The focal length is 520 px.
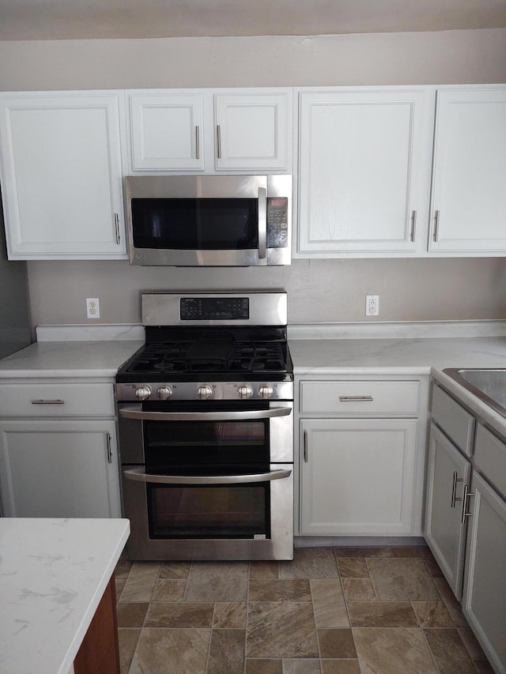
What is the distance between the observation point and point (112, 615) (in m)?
0.99

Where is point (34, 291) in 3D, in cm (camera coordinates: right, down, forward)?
(-115, -24, 271)

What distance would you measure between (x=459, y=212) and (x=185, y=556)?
1948 mm

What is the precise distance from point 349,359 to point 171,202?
1.04 m

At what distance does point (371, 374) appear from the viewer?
2.17m

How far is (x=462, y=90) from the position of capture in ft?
7.23

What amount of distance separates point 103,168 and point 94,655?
77.0 inches

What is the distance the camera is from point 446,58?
244 centimetres

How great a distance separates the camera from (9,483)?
2297 mm

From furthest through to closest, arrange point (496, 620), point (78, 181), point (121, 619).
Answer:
1. point (78, 181)
2. point (121, 619)
3. point (496, 620)

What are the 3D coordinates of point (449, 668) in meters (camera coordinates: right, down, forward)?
(0.65, 1.10, 1.71)

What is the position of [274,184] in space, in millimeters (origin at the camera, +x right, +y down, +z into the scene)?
(94, -656, 2221)

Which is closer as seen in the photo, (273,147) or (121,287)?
(273,147)

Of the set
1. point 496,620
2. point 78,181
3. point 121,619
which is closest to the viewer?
point 496,620

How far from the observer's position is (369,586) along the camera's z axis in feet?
6.96

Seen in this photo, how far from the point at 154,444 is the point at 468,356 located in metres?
1.43

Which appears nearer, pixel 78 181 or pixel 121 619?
pixel 121 619

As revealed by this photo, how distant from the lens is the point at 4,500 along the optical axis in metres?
2.32

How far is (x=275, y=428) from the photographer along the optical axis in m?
2.15

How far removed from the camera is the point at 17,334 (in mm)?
2553

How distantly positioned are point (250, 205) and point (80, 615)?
179 centimetres

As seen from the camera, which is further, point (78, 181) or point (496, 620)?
point (78, 181)

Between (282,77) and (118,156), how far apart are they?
883 mm
